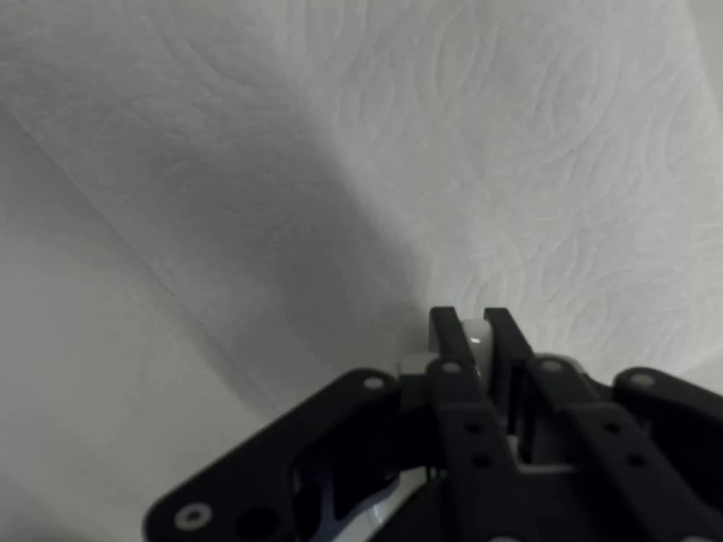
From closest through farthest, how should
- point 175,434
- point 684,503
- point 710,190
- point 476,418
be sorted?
point 684,503, point 476,418, point 710,190, point 175,434

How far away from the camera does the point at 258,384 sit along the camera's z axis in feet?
0.69

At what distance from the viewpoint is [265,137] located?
0.545 ft

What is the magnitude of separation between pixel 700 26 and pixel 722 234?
0.07m

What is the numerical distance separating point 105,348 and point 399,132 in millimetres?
129

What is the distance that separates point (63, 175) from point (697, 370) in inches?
9.18

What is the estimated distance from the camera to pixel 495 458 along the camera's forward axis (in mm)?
89

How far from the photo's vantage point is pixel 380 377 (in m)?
0.12

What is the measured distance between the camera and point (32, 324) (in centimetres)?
19.5

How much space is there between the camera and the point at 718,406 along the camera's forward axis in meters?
0.11

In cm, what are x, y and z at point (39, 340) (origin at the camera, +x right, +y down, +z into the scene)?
(-11.4, 2.5, 19.8)

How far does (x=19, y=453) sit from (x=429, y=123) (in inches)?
8.07

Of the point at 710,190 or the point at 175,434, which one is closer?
the point at 710,190

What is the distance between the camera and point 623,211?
0.586 feet

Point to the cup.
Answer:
[479, 336]

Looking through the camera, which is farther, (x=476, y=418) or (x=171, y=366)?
(x=171, y=366)

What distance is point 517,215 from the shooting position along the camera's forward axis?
178 mm

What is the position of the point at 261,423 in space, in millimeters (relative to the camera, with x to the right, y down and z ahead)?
(-39, 60, 218)
